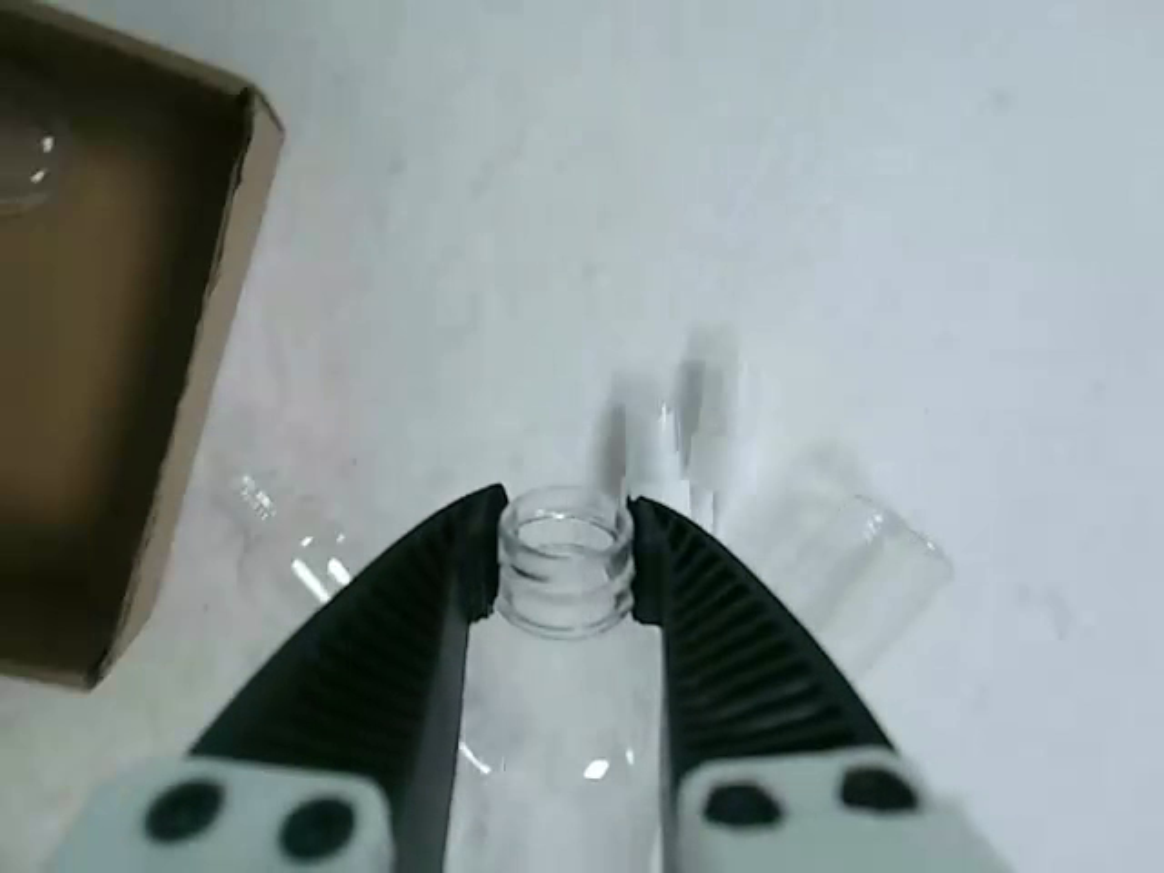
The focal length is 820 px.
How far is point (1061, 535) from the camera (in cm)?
29.9
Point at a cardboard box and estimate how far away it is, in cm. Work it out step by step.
Pixel: (122, 271)
Opposite edges: (140, 42), (140, 626)
Span in pixels = 626 - 42 = 584 px
Actual span: about 15.2 cm
Distance = focal length * actual span / span in pixels = 820 * 15.2 / 584 = 21.3 cm
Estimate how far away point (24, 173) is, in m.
0.222
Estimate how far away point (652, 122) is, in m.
0.257
